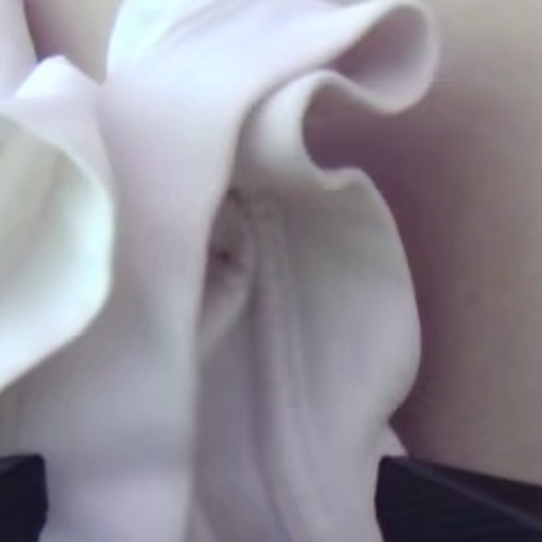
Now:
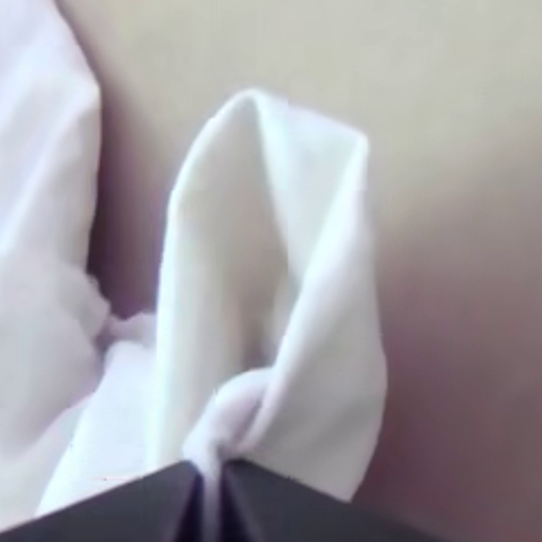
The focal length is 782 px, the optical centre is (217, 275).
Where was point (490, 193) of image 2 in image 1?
out of view
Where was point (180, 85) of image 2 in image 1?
hidden
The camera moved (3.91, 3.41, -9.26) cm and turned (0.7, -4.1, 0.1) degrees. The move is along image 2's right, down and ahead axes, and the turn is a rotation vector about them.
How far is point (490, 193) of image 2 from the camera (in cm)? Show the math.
In image 1: out of view, so can't triangulate
Depth ~ 19.3 cm
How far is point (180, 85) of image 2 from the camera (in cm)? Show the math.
In image 1: hidden, so can't triangulate
Depth ~ 28.9 cm
